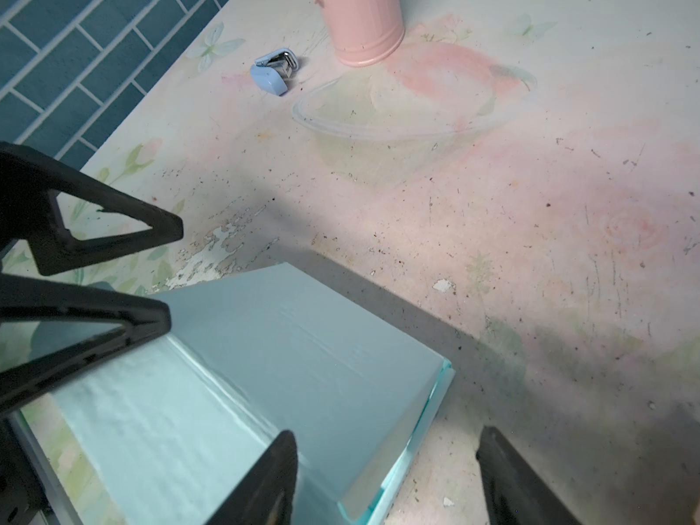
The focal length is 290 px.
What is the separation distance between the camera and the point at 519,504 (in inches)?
2.34

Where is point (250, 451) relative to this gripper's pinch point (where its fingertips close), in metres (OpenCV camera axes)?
(-0.044, 0.008, 0.014)

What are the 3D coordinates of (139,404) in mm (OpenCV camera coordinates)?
(-79, 51, 121)

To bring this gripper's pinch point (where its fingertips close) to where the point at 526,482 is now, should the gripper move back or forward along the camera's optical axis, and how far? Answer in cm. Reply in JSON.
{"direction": "back", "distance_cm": 2.8}

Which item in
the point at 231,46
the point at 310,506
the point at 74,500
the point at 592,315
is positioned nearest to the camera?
the point at 310,506

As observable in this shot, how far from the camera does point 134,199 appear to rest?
19.2cm

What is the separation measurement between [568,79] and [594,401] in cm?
27.2

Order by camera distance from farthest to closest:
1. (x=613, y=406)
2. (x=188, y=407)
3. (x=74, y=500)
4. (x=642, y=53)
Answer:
(x=74, y=500) > (x=642, y=53) > (x=613, y=406) > (x=188, y=407)

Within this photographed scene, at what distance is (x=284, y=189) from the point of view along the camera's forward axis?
341 mm

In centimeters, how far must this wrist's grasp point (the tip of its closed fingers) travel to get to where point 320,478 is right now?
2.5

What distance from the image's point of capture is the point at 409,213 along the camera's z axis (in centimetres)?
27.1

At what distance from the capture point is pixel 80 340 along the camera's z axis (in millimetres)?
134

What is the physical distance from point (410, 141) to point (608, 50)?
203 millimetres

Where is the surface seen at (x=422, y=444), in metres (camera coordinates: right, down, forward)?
(0.050, 0.115, 0.192)

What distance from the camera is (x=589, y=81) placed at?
0.852ft

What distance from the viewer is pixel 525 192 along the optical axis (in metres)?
0.239

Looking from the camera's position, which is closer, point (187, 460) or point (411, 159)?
point (187, 460)

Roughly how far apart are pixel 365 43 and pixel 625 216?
31.8 centimetres

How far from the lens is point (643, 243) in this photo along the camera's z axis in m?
0.192

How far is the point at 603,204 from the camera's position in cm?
21.3

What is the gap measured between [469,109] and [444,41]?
0.112 meters

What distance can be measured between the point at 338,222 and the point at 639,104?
0.927 feet

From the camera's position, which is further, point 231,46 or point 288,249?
point 231,46

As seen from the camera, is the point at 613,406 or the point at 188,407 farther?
the point at 613,406

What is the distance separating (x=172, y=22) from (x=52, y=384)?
2.207 feet

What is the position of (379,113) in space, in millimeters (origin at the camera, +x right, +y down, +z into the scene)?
(35, -155, 337)

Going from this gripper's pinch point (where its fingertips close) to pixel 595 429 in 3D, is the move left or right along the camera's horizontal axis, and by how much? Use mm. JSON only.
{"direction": "right", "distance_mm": 142}
